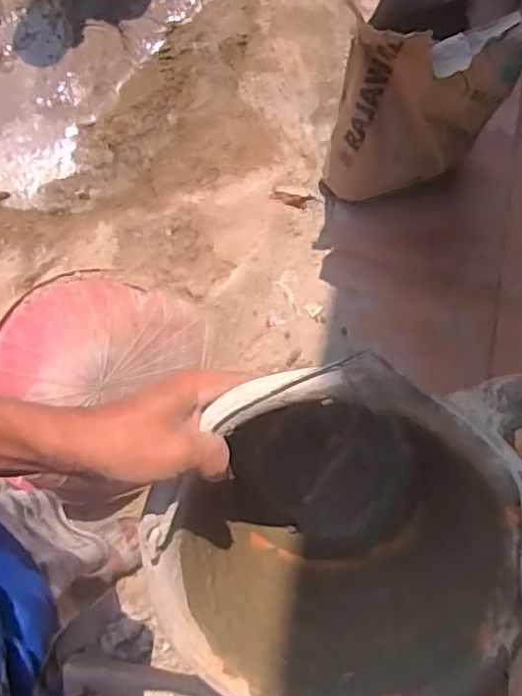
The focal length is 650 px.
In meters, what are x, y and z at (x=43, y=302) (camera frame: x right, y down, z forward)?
(-0.381, -0.081, 1.107)

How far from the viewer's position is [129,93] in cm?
164.8

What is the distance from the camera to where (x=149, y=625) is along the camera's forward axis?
1.310 meters

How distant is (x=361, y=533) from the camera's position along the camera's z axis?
59.1 cm

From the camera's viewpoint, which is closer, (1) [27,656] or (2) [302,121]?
(1) [27,656]

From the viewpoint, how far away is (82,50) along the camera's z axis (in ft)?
5.487

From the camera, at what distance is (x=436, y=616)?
49.9 cm

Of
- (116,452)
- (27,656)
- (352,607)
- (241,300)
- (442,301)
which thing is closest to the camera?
(116,452)

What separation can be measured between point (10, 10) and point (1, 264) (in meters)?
0.779

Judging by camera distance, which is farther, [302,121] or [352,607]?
[302,121]

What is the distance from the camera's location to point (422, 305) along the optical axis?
147.7 centimetres

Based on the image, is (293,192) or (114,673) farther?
(293,192)

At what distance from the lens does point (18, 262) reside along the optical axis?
144.5 centimetres

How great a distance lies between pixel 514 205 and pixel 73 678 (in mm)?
1343

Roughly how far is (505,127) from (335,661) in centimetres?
138.1

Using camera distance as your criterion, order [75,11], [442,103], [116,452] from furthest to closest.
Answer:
[75,11] → [442,103] → [116,452]

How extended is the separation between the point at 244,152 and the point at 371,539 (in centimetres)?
116.8

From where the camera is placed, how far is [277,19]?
1.649 m

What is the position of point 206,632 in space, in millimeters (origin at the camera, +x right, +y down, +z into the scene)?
(-40, 194, 473)

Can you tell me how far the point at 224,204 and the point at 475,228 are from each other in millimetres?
605

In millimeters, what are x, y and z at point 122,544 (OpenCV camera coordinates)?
(-262, 362, 1249)

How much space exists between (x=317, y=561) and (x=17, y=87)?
1552 millimetres

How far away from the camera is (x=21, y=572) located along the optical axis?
21.78 inches
